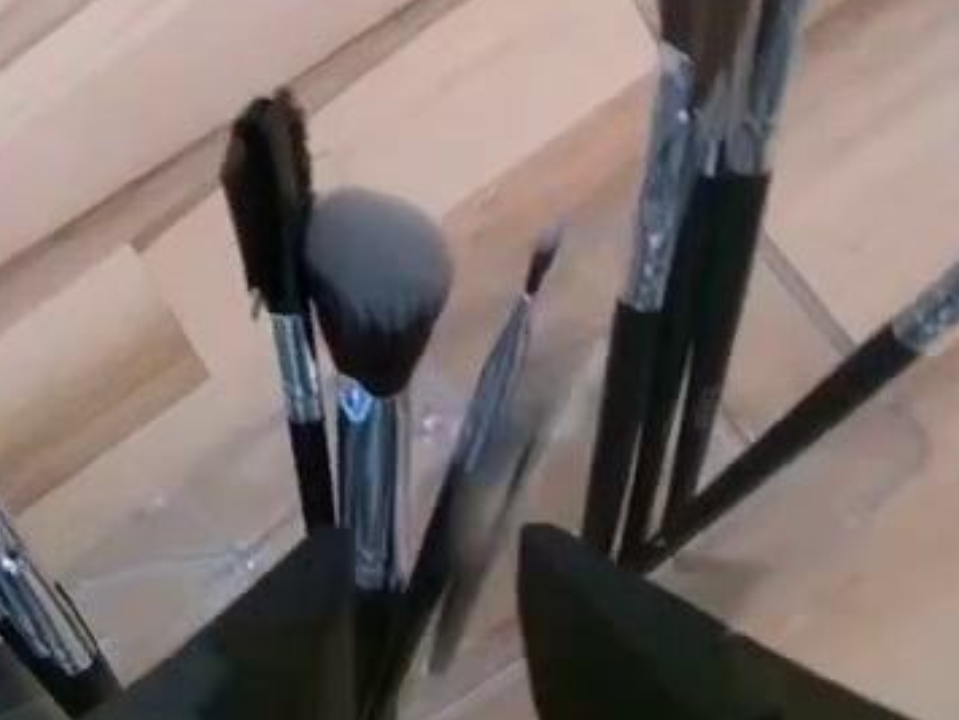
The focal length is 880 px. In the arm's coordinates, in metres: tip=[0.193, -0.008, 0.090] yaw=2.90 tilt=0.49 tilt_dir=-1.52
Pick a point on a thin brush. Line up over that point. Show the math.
Thin brush: at (478, 435)
Going straight down, the gripper lands at: (471, 544)
Gap right in the picture ≈ 0.002 m
Gap up in the picture ≈ 0.027 m
Picture right, in the arm's axes = (cos(yaw), sin(yaw)) = (cos(2.90), sin(2.90)) = (-0.971, 0.239)
Picture up, in the arm's axes = (-sin(yaw), cos(yaw)) = (-0.239, -0.971)
Move = gap right · picture right + gap up · picture up = 0.002 · (-0.971, 0.239) + 0.027 · (-0.239, -0.971) = (-0.008, -0.026) m
Target = tip + move = (0.193, -0.008) + (-0.008, -0.026) = (0.185, -0.034) m
Length of the move = √((-0.008)² + (-0.026)²) = 0.027 m
Lined up already (within 0.02 m)? 0.027 ≥ 0.02, so no
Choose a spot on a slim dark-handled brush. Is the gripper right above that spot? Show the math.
Slim dark-handled brush: at (375, 257)
Going straight down, the gripper lands at: (471, 544)
Gap right in the picture ≈ -0.008 m
Gap up in the picture ≈ 0.040 m
Picture right, in the arm's axes = (cos(yaw), sin(yaw)) = (cos(2.90), sin(2.90)) = (-0.971, 0.239)
Picture up, in the arm's axes = (-sin(yaw), cos(yaw)) = (-0.239, -0.971)
Move = gap right · picture right + gap up · picture up = -0.008 · (-0.971, 0.239) + 0.040 · (-0.239, -0.971) = (-0.002, -0.041) m
Target = tip + move = (0.193, -0.008) + (-0.002, -0.041) = (0.191, -0.049) m
Length of the move = √((-0.002)² + (-0.041)²) = 0.041 m
Lined up (within 0.02 m)? 0.041 ≥ 0.02, so no
